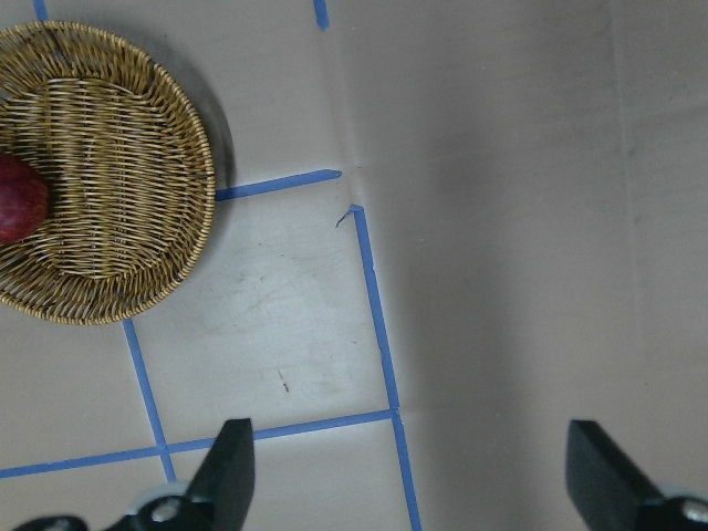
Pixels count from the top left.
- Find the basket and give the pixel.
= (122, 210)
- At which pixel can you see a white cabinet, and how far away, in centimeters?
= white cabinet not found
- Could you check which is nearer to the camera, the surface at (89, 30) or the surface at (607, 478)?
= surface at (607, 478)
